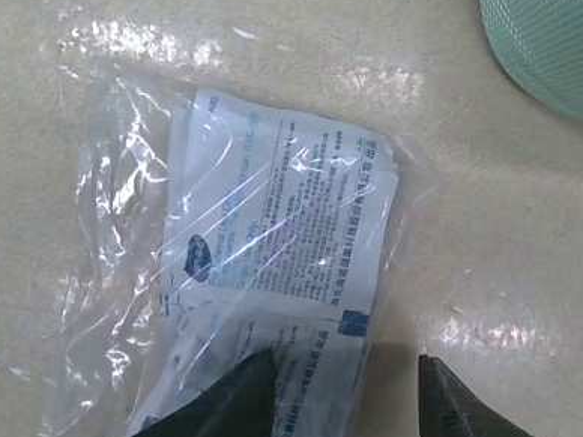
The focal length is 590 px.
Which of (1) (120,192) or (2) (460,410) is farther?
(1) (120,192)

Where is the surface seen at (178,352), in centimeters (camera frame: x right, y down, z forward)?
(-2.9, 3.5, 15.5)

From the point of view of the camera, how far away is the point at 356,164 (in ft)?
0.477

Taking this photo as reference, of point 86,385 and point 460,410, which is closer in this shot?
point 460,410

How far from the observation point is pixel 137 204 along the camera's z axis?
0.153m

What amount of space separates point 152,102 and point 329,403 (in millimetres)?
88

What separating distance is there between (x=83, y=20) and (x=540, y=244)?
0.413ft

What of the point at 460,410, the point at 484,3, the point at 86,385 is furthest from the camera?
the point at 86,385

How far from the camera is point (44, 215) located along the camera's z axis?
0.506ft

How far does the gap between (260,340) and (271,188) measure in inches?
1.53

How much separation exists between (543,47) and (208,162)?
0.264 ft

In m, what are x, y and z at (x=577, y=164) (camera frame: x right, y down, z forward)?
(0.075, -0.015, 0.147)

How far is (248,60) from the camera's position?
149 millimetres

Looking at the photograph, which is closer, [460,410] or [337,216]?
[460,410]

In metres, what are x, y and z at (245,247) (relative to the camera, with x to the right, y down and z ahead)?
(-0.011, 0.007, 0.149)

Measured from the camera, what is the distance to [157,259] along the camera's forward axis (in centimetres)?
15.4

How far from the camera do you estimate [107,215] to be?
0.504 feet

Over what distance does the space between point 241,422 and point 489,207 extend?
0.085 metres

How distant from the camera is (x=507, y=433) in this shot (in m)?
0.087

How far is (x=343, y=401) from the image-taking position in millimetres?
153

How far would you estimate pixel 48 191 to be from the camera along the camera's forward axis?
15.4cm

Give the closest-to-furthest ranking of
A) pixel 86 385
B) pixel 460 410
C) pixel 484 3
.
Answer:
pixel 460 410 → pixel 484 3 → pixel 86 385

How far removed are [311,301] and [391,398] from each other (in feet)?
0.121
